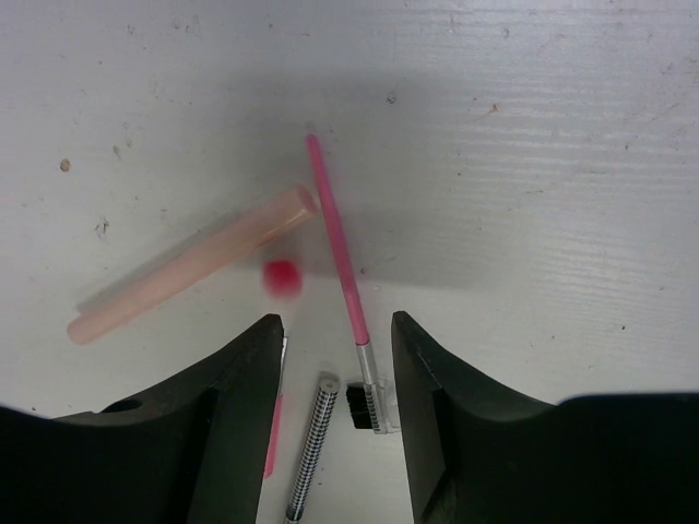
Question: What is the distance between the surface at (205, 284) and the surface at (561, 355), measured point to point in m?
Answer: 0.147 meters.

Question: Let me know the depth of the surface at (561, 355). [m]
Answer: 0.171 meters.

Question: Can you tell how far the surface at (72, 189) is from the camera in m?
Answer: 0.169 meters.

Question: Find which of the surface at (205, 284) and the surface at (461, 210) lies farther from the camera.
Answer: The surface at (205, 284).

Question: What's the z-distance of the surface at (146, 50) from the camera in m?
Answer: 0.143 meters.

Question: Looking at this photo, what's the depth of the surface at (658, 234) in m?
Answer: 0.145 meters.

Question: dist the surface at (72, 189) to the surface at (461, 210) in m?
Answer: 0.151 meters.

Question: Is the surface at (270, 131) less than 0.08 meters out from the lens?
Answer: No.

